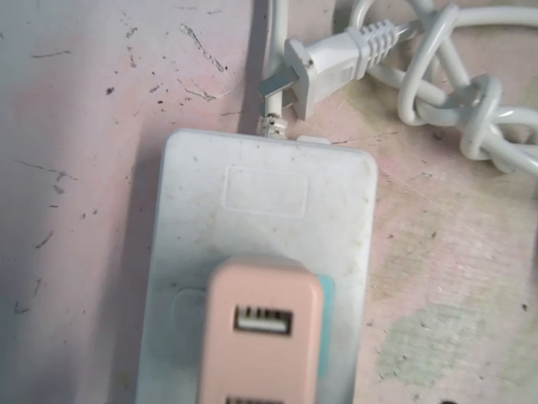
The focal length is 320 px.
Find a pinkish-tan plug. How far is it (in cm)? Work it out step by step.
Pixel: (257, 366)
Opposite edges: (201, 357), (317, 367)
Size in pixels = sqrt((317 - 201)^2 + (367 - 357)^2) = 116 px
Physical size: about 2.5 cm
Distance = focal length * physical size / size in pixels = 320 * 2.5 / 116 = 6.9 cm
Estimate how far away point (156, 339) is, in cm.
11.3
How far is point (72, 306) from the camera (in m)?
0.143
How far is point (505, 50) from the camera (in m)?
0.145
